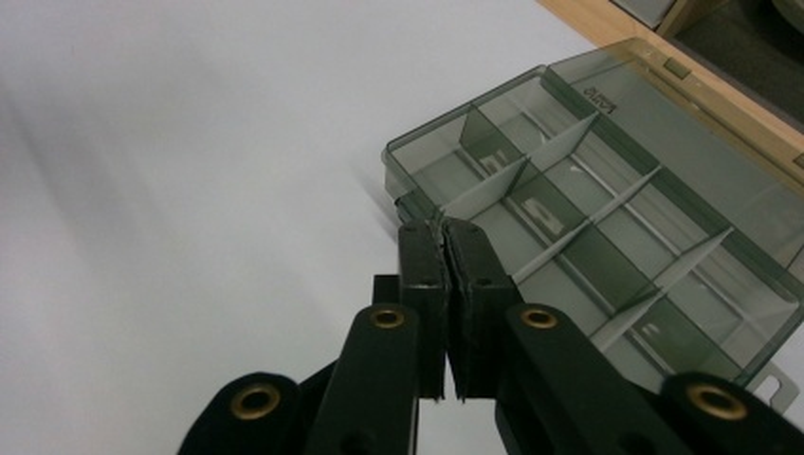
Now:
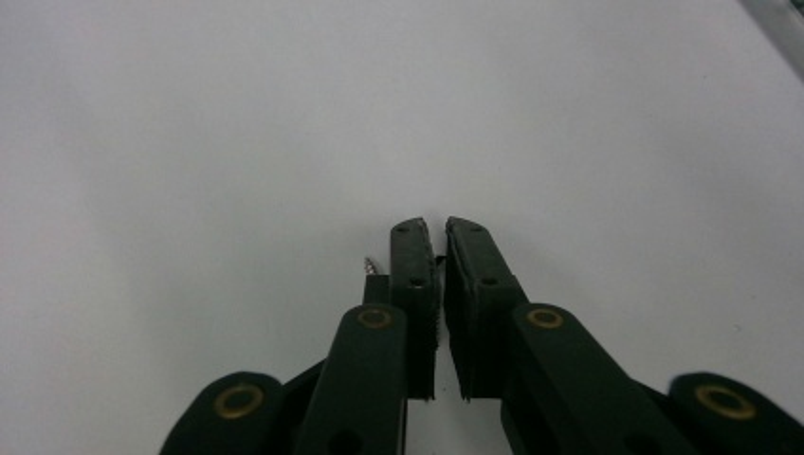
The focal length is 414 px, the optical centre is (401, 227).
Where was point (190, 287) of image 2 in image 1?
out of view
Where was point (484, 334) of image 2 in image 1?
on the gripper
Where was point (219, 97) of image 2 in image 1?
[147, 399]
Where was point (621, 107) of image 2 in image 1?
hidden
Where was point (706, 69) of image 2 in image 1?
hidden
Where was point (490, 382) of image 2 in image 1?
on the gripper
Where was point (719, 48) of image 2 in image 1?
hidden
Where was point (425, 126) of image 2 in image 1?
hidden
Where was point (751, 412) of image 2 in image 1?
on the gripper
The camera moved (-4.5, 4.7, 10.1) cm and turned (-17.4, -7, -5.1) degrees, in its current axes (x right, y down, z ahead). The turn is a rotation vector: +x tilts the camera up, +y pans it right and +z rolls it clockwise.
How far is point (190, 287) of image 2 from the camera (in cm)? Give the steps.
Match in image 1: out of view, so can't triangulate
Estimated depth ≈ 11.3 cm
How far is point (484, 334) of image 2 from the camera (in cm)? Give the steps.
Match in image 1: it moves with the camera, so can't triangulate
Estimated depth ≈ 7.4 cm
